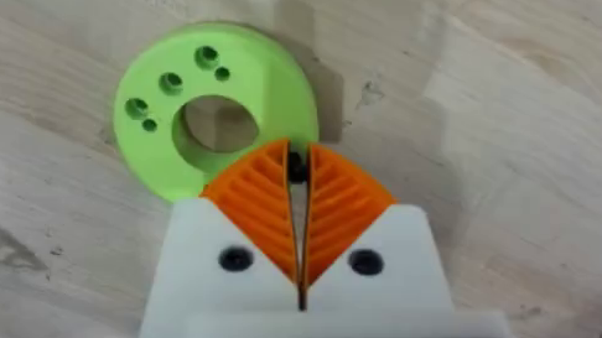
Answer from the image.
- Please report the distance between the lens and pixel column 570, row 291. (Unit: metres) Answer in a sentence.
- The range from the camera to pixel column 570, row 291 is 0.272 m.
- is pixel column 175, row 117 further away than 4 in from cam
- Yes.
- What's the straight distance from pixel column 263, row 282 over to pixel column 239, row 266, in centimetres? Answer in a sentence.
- As the crow flies, pixel column 263, row 282 to pixel column 239, row 266 is 1.3 cm.
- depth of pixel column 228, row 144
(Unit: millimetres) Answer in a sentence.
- From the viewpoint of this photo, pixel column 228, row 144 is 214 mm away.
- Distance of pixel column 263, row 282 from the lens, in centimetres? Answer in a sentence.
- The camera sees pixel column 263, row 282 at a depth of 13.7 cm.
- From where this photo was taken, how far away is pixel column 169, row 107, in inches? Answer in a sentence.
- In this image, the depth of pixel column 169, row 107 is roughly 7.3 in.
